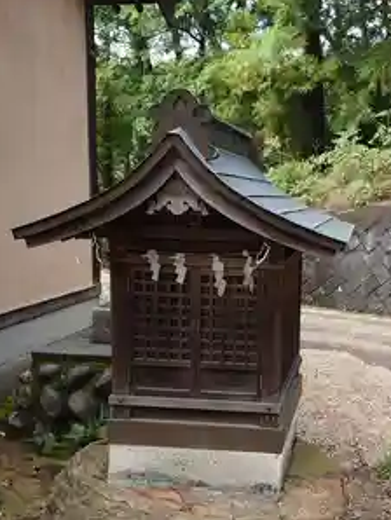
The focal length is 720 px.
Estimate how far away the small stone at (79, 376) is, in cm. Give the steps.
Opposite edges: (66, 386), (91, 364)
True size ≈ 36.3 cm
Size in pixels = sqrt((91 - 66)^2 + (386 - 364)^2) = 33 px
Depth = focal length * true size / size in pixels = 720 * 36.3 / 33 = 792.0 cm
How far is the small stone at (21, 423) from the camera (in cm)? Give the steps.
Opposite edges: (7, 421), (35, 421)
True size ≈ 30.1 cm
Size in pixels = 35 - 7 = 28 px
Depth = focal length * true size / size in pixels = 720 * 30.1 / 28 = 774.0 cm
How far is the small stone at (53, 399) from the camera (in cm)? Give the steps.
Opposite edges: (52, 385), (52, 418)
True size ≈ 35.4 cm
Size in pixels = 418 - 385 = 33 px
Depth = focal length * true size / size in pixels = 720 * 35.4 / 33 = 772.4 cm
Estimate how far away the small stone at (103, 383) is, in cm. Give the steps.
Opposite edges: (108, 366), (104, 399)
True size ≈ 35.7 cm
Size in pixels = sqrt((108 - 104)^2 + (399 - 366)^2) = 33 px
Depth = focal length * true size / size in pixels = 720 * 35.7 / 33 = 778.9 cm
